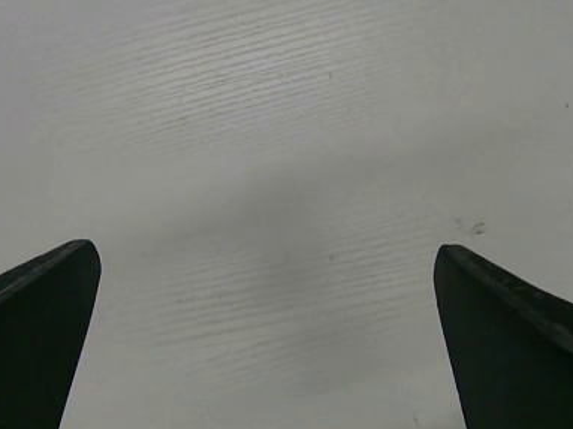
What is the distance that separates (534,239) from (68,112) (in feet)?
0.888

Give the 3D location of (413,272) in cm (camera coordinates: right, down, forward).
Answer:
(7.2, 3.3, 33.4)

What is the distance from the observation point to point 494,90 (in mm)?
321

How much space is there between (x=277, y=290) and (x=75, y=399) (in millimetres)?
132

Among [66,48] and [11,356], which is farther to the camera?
[66,48]

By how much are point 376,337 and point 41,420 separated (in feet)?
0.796

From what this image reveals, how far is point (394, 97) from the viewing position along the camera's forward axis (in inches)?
12.61

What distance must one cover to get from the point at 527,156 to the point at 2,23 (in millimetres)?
298

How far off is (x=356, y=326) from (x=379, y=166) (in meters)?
0.092

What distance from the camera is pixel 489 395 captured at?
11.4 centimetres

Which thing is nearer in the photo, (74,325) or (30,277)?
(30,277)

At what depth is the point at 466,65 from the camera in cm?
31.9

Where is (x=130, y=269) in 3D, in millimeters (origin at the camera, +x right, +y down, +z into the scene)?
(-87, 31, 330)

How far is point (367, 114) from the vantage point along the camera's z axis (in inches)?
12.64

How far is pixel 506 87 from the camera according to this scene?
32.1cm

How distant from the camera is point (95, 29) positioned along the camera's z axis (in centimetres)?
31.2

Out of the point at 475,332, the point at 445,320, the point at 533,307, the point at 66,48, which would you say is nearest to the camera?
the point at 533,307

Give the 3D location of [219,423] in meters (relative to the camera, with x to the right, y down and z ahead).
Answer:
(-0.039, 0.121, 0.343)

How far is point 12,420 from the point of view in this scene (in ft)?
0.352

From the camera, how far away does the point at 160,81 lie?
316 millimetres

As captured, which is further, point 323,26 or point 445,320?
point 323,26

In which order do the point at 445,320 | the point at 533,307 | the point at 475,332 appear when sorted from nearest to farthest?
the point at 533,307
the point at 475,332
the point at 445,320

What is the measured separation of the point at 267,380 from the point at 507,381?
24.9 cm
